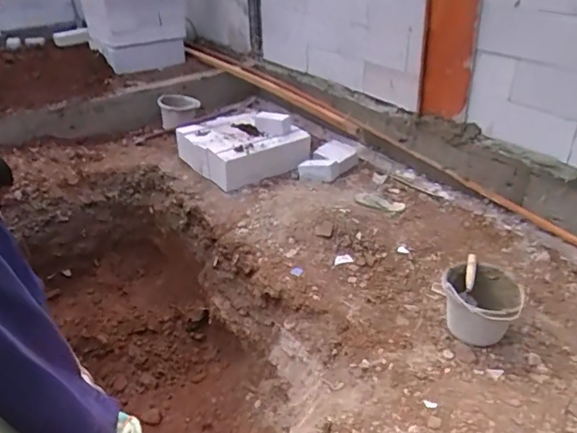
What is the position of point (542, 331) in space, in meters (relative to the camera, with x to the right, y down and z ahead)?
(0.923, 0.416, 1.829)

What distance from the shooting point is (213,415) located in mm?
1992

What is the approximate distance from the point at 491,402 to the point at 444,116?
1.300 meters

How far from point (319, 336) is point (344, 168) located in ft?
3.468

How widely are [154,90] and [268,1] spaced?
0.810 m

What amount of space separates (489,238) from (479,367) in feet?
2.422

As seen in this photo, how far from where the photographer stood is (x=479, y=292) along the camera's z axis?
1.756 meters

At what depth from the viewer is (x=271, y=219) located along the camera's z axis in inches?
85.11

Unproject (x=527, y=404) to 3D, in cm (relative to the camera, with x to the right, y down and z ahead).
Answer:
(70.6, 55.4, 148.8)

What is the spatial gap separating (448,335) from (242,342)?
2.831 ft

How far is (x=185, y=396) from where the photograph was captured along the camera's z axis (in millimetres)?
2121

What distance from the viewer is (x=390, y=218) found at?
2.244 metres

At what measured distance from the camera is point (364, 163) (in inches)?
100.31

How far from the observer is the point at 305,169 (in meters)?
2.461

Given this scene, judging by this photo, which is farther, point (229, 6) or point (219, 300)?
point (229, 6)

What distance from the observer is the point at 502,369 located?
5.344 feet

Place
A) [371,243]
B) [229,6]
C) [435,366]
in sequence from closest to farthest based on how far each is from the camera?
[435,366]
[371,243]
[229,6]

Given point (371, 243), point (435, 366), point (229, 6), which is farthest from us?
point (229, 6)

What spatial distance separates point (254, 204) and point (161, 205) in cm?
57.6

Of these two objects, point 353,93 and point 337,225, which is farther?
point 353,93

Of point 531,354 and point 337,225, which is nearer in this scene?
point 531,354

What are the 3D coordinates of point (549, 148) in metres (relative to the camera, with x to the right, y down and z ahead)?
(1.151, -0.299, 2.220)

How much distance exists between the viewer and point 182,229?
8.114 feet
